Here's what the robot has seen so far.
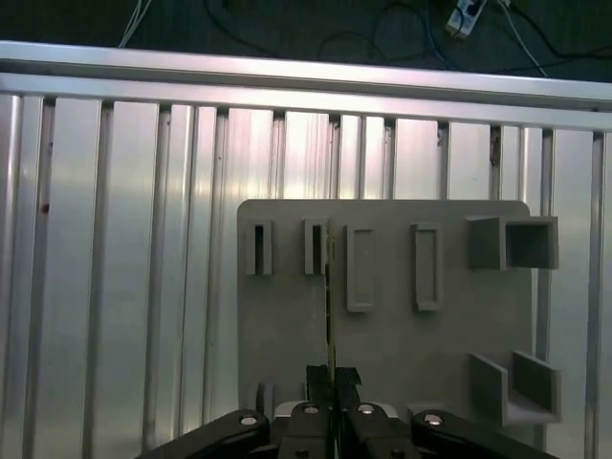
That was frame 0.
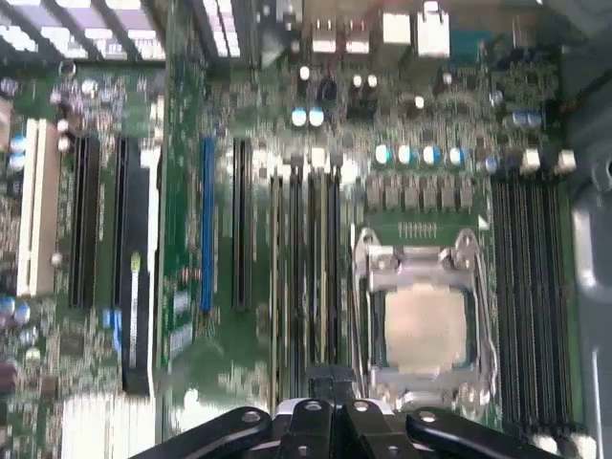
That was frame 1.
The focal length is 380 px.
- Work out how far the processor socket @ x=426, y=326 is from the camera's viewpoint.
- 20 cm.
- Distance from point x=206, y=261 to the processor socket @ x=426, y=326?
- 12 cm.
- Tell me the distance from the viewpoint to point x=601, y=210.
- 20 cm.
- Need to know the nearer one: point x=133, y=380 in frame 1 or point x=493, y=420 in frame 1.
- Point x=133, y=380 in frame 1.
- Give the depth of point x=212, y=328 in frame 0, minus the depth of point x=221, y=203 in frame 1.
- 6 cm.
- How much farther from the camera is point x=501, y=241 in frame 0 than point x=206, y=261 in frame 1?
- 3 cm.
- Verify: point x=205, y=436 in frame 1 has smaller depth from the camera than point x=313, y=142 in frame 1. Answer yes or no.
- Yes.
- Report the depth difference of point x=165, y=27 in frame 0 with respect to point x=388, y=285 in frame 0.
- 82 cm.
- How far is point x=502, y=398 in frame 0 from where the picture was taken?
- 22 cm.
